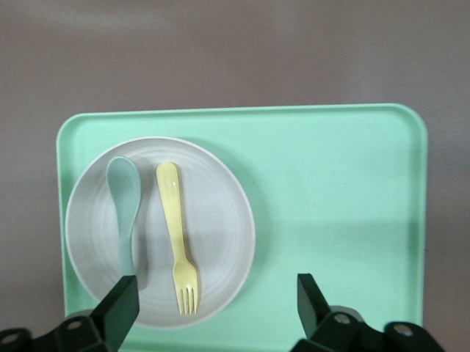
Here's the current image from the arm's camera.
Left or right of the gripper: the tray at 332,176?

Right.

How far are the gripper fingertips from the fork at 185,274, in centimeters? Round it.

15 cm.

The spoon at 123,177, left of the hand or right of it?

Left.

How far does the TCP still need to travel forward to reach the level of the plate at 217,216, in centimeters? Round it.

14 cm.

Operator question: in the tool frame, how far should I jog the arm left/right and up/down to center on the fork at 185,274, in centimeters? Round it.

4 cm left / 6 cm down.

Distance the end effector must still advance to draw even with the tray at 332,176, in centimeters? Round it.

13 cm.

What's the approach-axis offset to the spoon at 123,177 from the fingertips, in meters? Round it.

0.13 m.

